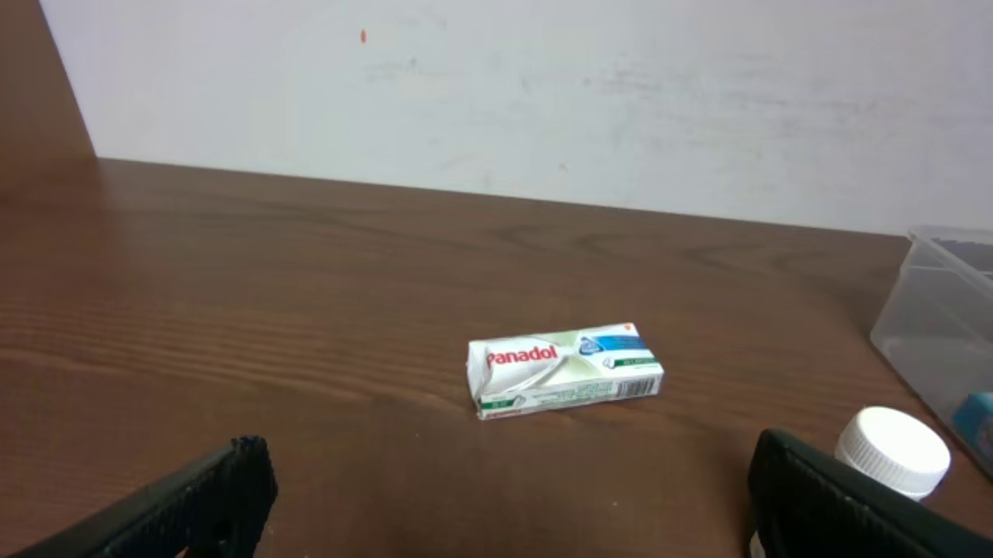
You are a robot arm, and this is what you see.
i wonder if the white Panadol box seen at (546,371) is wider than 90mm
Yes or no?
No.
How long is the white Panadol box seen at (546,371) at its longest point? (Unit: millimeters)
It's about 123mm long.
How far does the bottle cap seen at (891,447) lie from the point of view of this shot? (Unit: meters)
It's about 0.175m away.
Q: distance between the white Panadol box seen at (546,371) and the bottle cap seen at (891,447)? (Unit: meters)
About 0.179m, straight-line.
